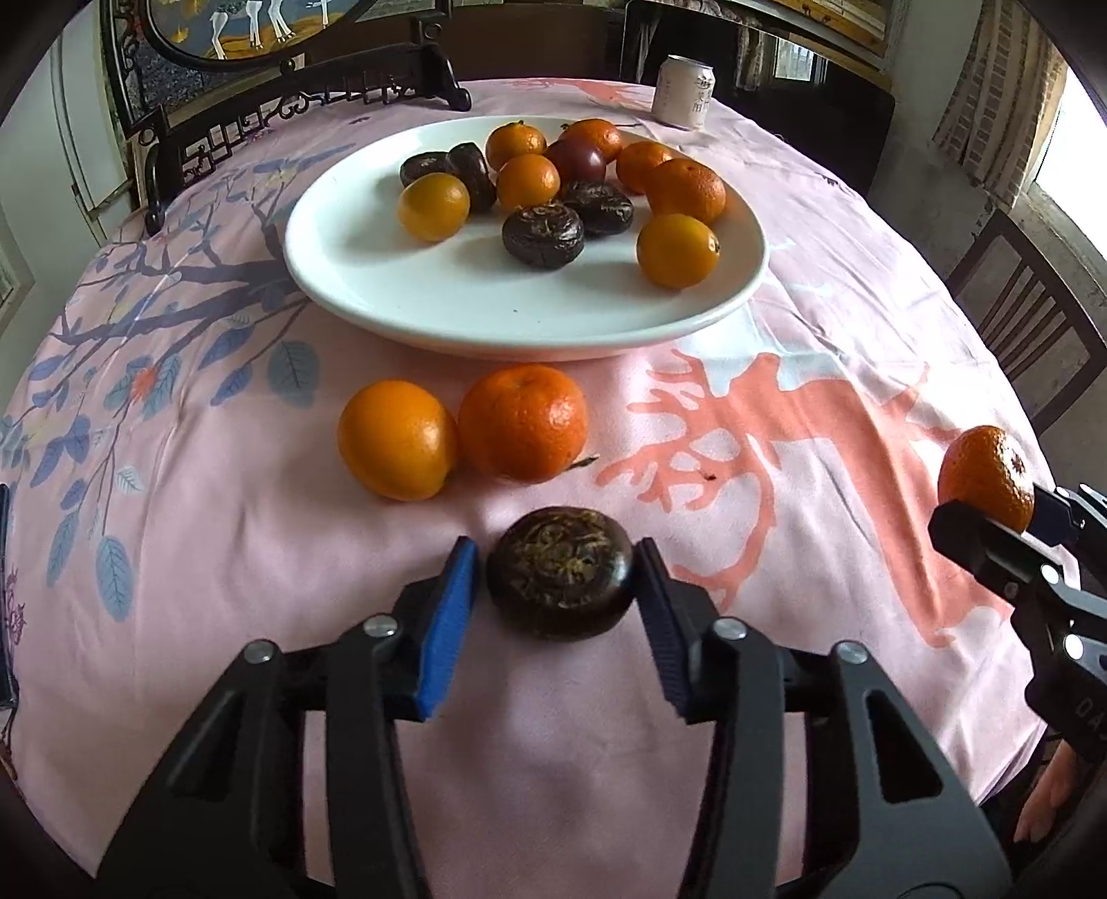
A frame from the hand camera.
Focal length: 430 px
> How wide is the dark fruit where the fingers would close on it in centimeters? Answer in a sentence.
To fit around the dark fruit, the fingers should spread 3.9 centimeters.
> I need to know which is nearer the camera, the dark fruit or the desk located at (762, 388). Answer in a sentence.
The dark fruit and the desk differ in depth, and the closer of them is the dark fruit.
